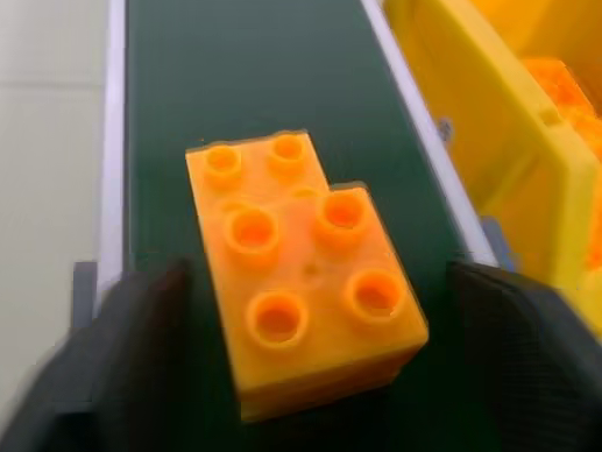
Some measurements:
- distance from the point at (232, 169) to the block at (297, 292): 0.03 m.
- depth of the block at (297, 292): 0.08 m.
- depth reading for the point at (304, 348): 0.08 m.
